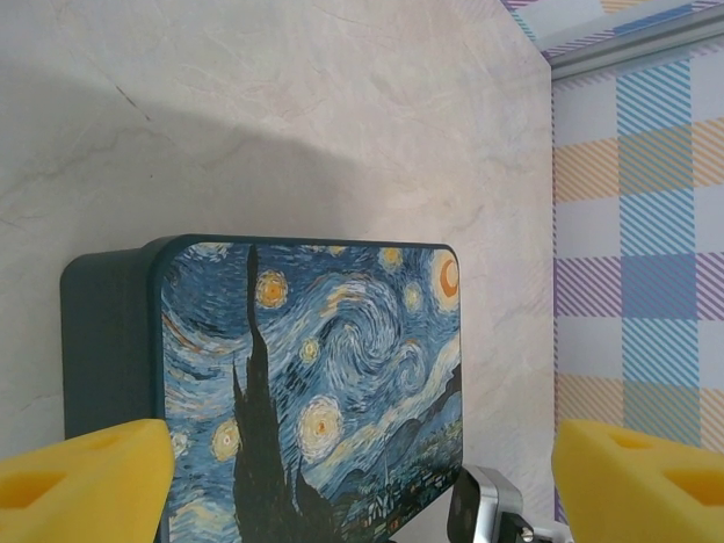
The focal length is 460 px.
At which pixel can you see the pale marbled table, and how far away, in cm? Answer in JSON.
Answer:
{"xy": [286, 108], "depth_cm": 25.4}

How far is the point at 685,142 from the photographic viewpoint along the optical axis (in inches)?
24.15

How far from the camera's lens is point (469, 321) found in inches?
16.98

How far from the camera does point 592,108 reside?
68.9cm

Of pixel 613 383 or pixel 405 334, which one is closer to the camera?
pixel 405 334

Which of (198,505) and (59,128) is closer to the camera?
(198,505)

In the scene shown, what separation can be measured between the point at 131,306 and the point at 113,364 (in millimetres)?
23

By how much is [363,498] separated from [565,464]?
0.374ft

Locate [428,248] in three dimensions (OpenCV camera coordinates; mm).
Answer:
(33, -11, 225)

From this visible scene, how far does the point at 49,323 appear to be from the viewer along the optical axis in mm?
162

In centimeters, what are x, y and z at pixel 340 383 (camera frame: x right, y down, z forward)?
(-0.8, 4.2, 17.2)

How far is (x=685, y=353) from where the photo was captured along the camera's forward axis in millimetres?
601

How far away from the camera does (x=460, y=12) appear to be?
1.409ft

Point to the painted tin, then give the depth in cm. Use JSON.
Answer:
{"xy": [320, 341], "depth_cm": 16.4}

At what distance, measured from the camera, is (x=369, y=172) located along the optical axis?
313 millimetres

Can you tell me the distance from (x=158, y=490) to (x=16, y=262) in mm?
114

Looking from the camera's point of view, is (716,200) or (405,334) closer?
(405,334)

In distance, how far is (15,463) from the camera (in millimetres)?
71

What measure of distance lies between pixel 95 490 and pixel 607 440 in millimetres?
84
